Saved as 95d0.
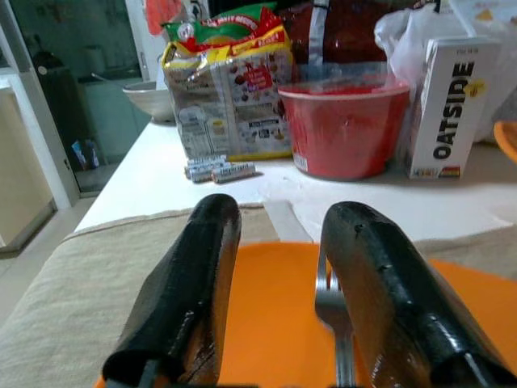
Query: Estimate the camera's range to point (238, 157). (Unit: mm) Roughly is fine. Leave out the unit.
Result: 396
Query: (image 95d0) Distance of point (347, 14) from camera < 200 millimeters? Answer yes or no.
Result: No.
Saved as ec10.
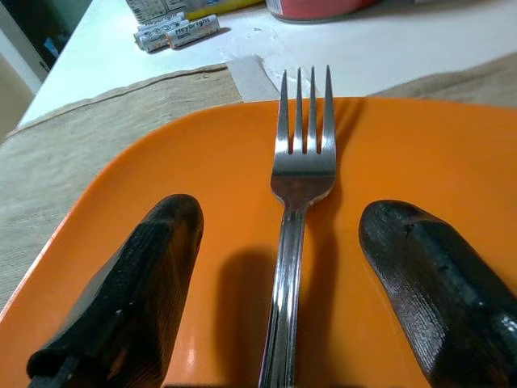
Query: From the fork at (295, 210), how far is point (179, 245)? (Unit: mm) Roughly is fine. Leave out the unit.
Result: 48
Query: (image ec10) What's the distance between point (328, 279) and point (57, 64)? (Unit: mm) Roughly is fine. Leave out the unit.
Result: 354
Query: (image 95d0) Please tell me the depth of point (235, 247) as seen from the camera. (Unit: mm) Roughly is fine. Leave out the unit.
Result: 96
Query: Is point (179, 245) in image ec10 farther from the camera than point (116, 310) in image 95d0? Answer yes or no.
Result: No.
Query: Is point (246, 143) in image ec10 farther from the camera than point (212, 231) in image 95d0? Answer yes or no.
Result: Yes.
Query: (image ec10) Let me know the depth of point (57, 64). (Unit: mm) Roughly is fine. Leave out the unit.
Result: 326
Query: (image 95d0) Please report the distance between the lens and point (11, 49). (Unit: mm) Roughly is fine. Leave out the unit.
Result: 1510
